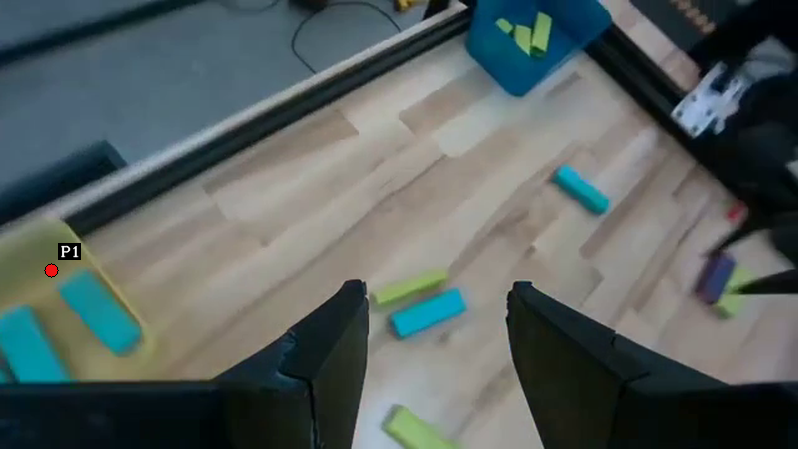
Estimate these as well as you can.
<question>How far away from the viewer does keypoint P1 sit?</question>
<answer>about 32.9 cm</answer>
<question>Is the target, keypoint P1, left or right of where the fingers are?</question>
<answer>left</answer>
